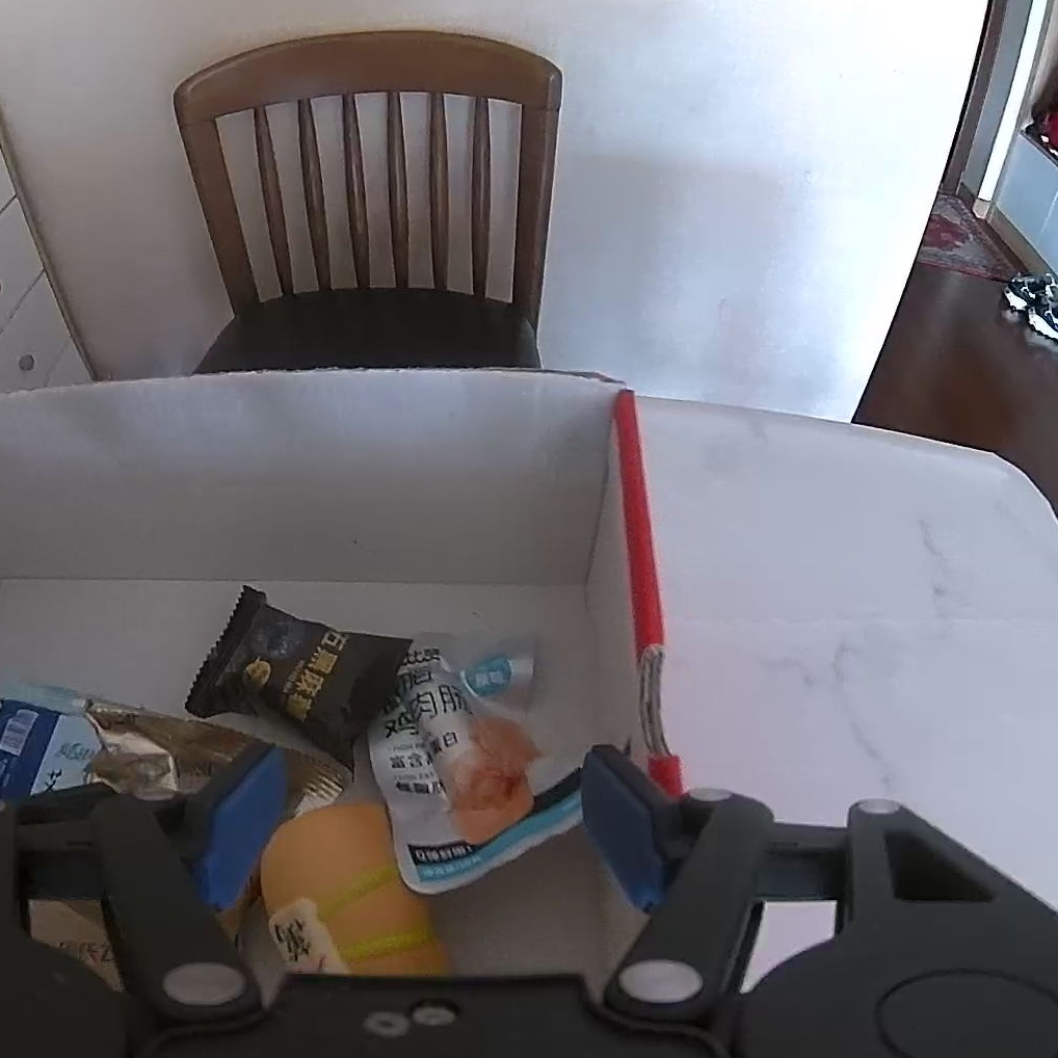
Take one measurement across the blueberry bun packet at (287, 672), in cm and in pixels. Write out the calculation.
Actual size ≈ 6.7 cm
Edge pixels: (213, 647), (383, 705)
Size in pixels = √((383 − 213)² + (705 − 647)²) = 180 px
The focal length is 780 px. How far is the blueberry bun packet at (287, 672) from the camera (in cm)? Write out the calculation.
Depth = focal length × actual size / size in pixels = 780 × 6.7 / 180 = 29.0 cm
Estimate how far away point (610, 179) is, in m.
0.901
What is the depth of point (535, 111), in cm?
75.8
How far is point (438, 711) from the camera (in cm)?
26.9
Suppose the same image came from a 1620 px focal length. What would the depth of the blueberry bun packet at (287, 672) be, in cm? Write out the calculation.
Depth = focal length × actual size / size in pixels = 1620 × 6.7 / 180 = 60.3 cm
